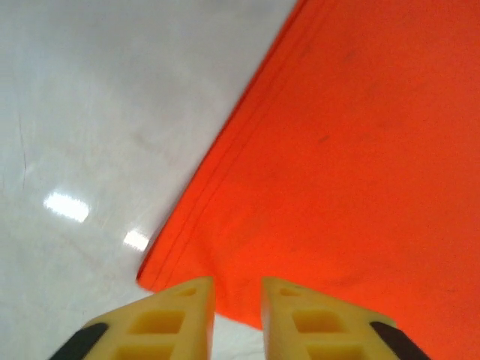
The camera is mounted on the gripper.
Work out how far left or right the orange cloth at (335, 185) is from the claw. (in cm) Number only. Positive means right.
6.4

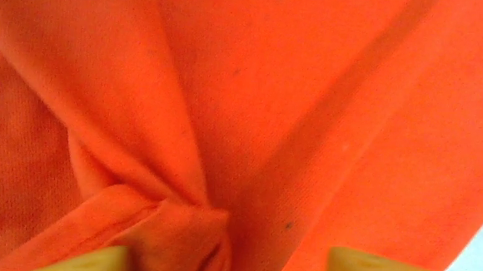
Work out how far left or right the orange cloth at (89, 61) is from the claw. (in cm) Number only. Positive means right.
-4.2

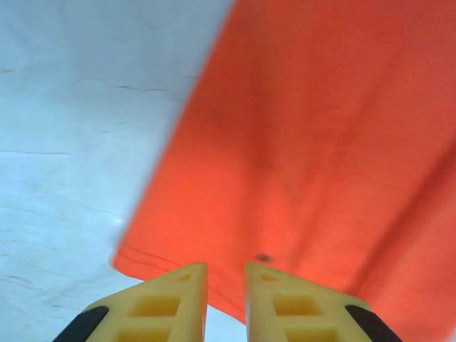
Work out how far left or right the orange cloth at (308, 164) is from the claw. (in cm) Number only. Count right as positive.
5.4

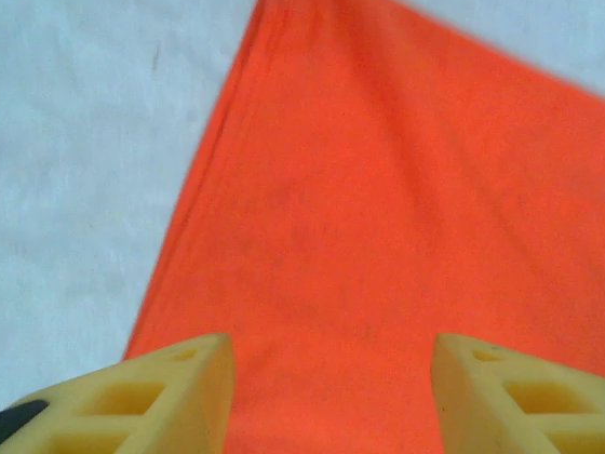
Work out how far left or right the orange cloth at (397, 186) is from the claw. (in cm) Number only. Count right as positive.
4.4

